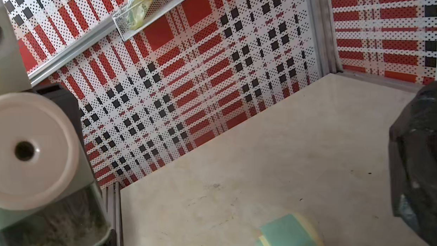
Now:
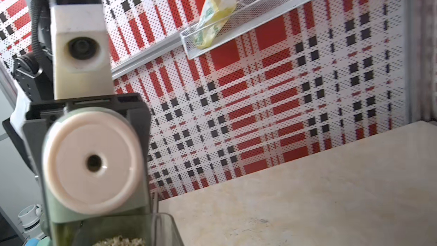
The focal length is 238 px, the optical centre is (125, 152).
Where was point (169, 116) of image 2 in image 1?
[116, 103]
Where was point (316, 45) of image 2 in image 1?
[238, 16]
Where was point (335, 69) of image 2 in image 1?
[257, 36]
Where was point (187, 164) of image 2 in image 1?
[142, 148]
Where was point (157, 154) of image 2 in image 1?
[111, 144]
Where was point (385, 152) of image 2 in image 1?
[306, 104]
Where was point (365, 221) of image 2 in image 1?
[297, 166]
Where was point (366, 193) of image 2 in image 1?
[296, 142]
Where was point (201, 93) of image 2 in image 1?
[143, 75]
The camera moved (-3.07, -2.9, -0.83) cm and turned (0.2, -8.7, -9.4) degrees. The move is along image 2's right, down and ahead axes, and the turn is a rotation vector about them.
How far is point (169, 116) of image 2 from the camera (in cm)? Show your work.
In image 1: (116, 103)
Lens distortion: small
Corrected for the turn = (116, 103) rotated by (-0.2, 8.7, 9.4) degrees = (160, 106)
Parallax in y = 106 - 116 = -10 px
Pixels from centre = 106 - 152 = -46 px
Depth = (focal length × move down - pixels from centre × move ahead) / parallax = (238 × (-2.9) - (-46) × (-0.83)) / (-10) = (-690.2 - 38.18) / (-10) = -728.38 / (-10) = 72.8 cm
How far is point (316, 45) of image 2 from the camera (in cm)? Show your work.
In image 1: (238, 16)
Lens distortion: small, but non-square pixels can throw off triangulation
Depth ≈ 60.5 cm
